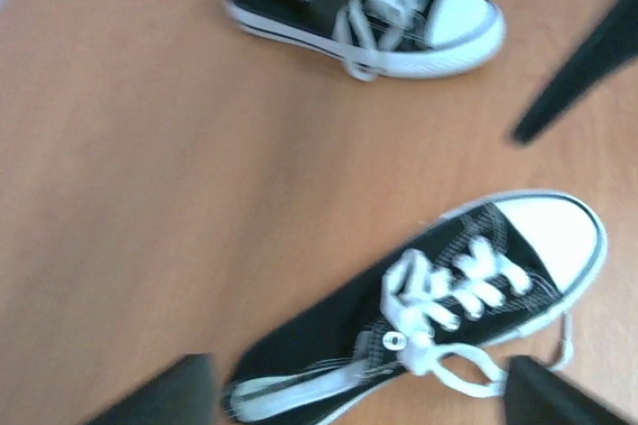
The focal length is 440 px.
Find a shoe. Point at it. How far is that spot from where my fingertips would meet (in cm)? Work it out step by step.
Where the fingertips would meet: pixel (358, 382), depth ~ 9.5 cm
Shoe: pixel (501, 267), depth ~ 25.5 cm
Ahead = object depth - fingertip depth = 25.5 - 9.5 = 16.0 cm
Right of the fingertips ~ 8.5 cm
Down from the fingertips ~ -0.9 cm
Total distance = sqrt(ahead**2 + right**2 + down**2) = sqrt(16.0**2 + 8.5**2 + (-0.9)**2) = 18.1 cm
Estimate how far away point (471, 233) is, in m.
0.280
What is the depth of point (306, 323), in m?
0.268
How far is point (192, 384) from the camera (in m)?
0.086
